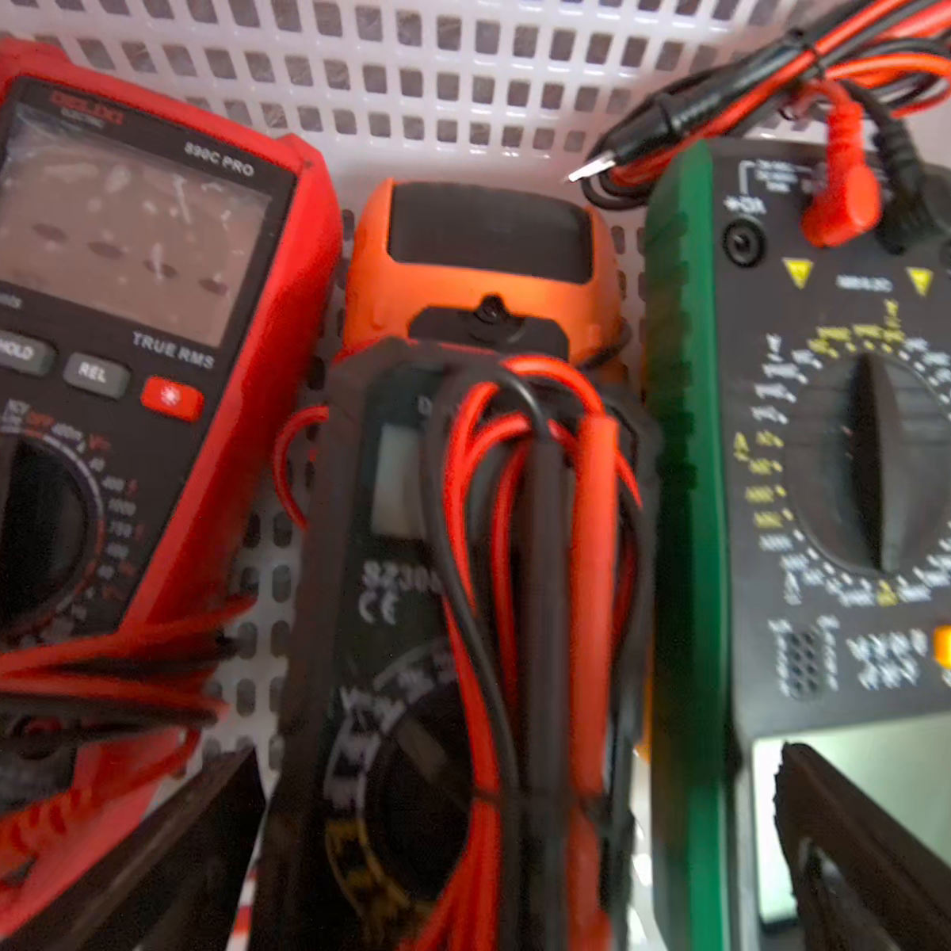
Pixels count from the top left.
With x increasing toward the image's left edge, which of the green multimeter at (853,494) or the red multimeter at (39,369) has the smaller x?
A: the red multimeter
B: the green multimeter
Answer: B
If a wiper moved rightward across the whole photo, which would it pass later, the red multimeter at (39,369) or the green multimeter at (853,494)?
A: the red multimeter
B: the green multimeter
Answer: B
